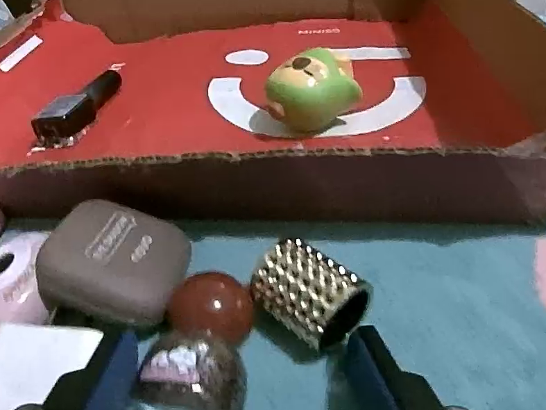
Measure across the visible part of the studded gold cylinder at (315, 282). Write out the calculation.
Real span: about 2.3 cm
Edge pixels: (285, 325), (333, 259)
Apparent span = sqrt((333 - 285)^2 + (325 - 259)^2) = 82 px
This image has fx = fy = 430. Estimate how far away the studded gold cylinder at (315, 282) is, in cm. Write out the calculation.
Depth = focal length * real span / apparent span = 430 * 2.3 / 82 = 12.1 cm
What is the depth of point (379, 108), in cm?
22.0
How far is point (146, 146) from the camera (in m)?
0.223
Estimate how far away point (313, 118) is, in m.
0.195
